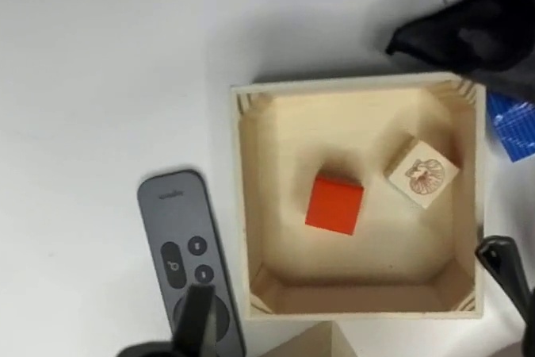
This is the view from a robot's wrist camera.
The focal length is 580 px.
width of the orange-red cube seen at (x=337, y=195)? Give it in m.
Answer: 0.029
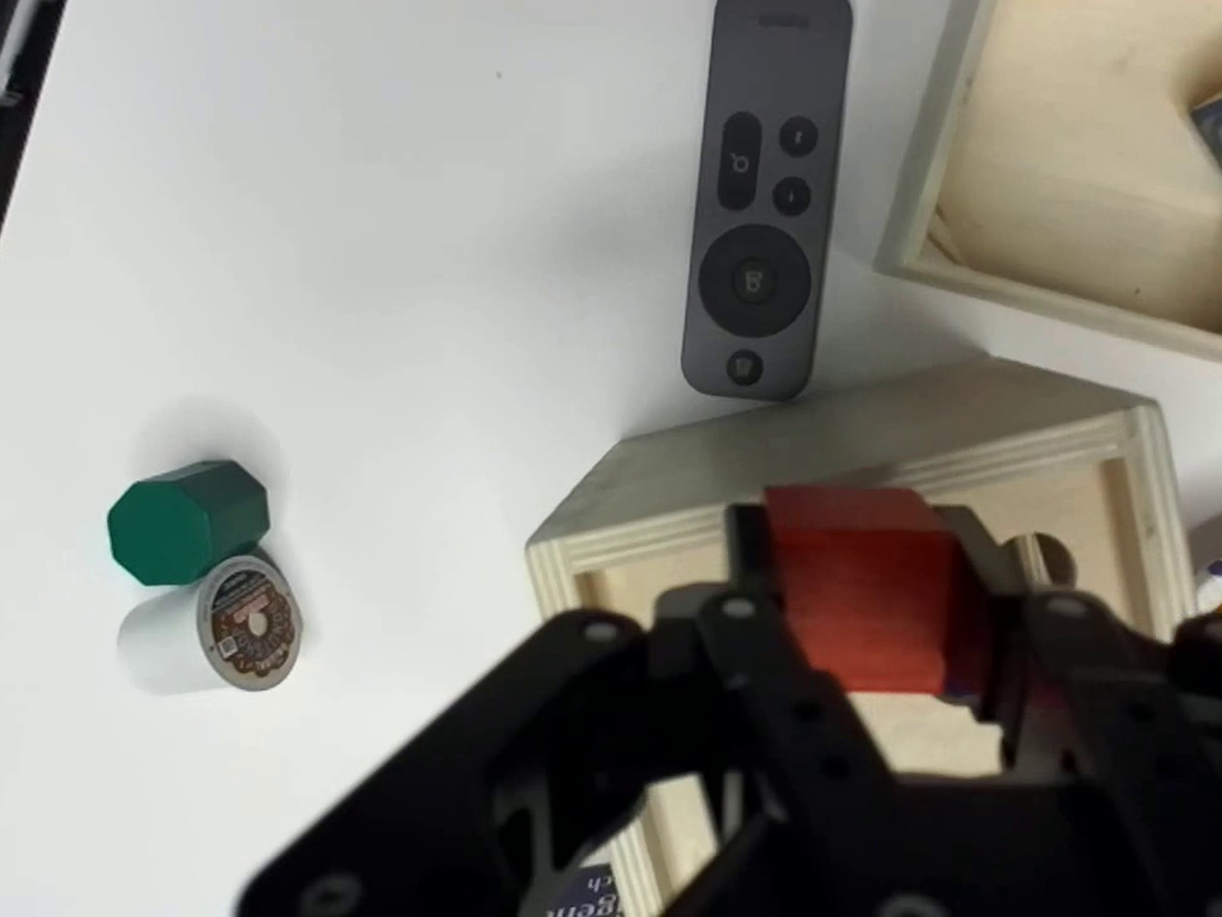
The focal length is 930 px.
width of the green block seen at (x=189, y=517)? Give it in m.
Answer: 0.037
